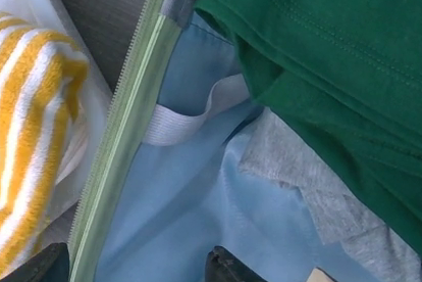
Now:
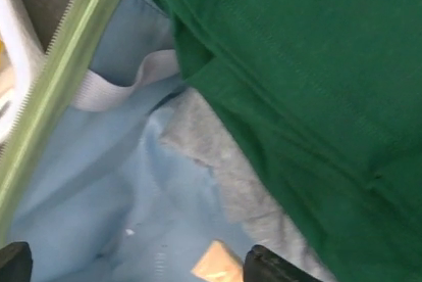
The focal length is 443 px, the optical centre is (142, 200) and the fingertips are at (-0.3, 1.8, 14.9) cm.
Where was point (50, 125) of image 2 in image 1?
[125, 164]
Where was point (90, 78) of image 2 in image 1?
[159, 112]
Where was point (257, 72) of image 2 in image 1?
[333, 77]
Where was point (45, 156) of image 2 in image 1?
[123, 197]
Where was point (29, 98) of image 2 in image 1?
[102, 142]
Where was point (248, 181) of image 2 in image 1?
[340, 197]
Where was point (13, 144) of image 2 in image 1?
[92, 187]
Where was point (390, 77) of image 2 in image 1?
out of view
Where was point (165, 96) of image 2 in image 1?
[239, 123]
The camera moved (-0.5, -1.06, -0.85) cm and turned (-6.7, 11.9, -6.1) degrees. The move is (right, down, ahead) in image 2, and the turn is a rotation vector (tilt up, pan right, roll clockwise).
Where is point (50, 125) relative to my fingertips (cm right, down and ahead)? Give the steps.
Same point in image 1: (125, 164)
Lens distortion: small
Without the rotation = (125, 164) rotated by (6.7, -11.9, 6.1) degrees = (37, 102)
Disparity in y = 102 − 125 = -23 px
Pixels from centre = 102 − 200 = -98 px
Depth = (focal length × move down − pixels from centre × move ahead) ÷ disparity = (443 × (-1.06) − (-98) × (-0.85)) ÷ (-23) = (-469.58 − 83.3) ÷ (-23) = -552.88 ÷ (-23) = 24.0 cm
Right of the camera = (x − centre x) × depth ÷ focal length = (50 − 142) × 24.0 ÷ 443 = -5.0 cm
Down from the camera = (y − centre y) × depth ÷ focal length = (125 − 200) × 24.0 ÷ 443 = -4.1 cm
From the fingertips = (right, down, depth) − fingertips = (-5.0, -4.1, 24.0) − (-0.3, 1.8, 14.9) = (-4.7, -5.9, 9.1) cm
Would closing now pinch that exact spot? no
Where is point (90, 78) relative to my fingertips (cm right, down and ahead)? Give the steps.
Same point in image 1: (159, 112)
Lens distortion: small
Without the rotation = (159, 112) rotated by (6.7, -11.9, 6.1) degrees = (78, 53)
Disparity in y = 53 − 78 = -25 px
Pixels from centre = 53 − 200 = -147 px
Depth = (focal length × move down − pixels from centre × move ahead) ÷ disparity = (443 × (-1.06) − (-147) × (-0.85)) ÷ (-25) = (-469.58 − 124.95) ÷ (-25) = -594.53 ÷ (-25) = 23.8 cm
Right of the camera = (x − centre x) × depth ÷ focal length = (90 − 142) × 23.8 ÷ 443 = -2.8 cm
Down from the camera = (y − centre y) × depth ÷ focal length = (78 − 200) × 23.8 ÷ 443 = -6.6 cm
From the fingertips = (right, down, depth) − fingertips = (-2.8, -6.6, 23.8) − (-0.3, 1.8, 14.9) = (-2.5, -8.4, 8.9) cm
Would closing now pinch that exact spot? no
